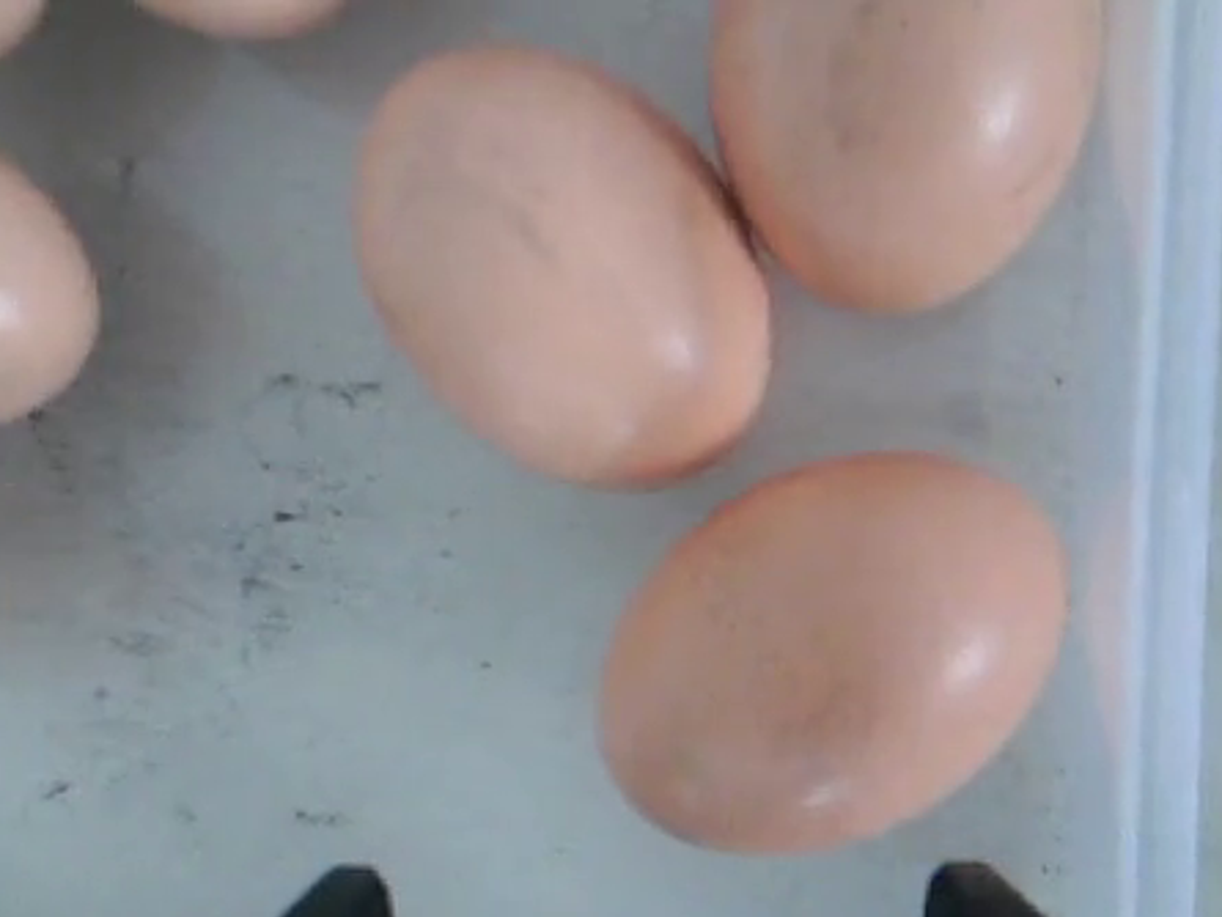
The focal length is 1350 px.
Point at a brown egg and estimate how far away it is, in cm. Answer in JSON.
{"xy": [844, 643], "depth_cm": 13.9}
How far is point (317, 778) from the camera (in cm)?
20.4
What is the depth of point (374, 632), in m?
0.199
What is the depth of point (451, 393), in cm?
15.4
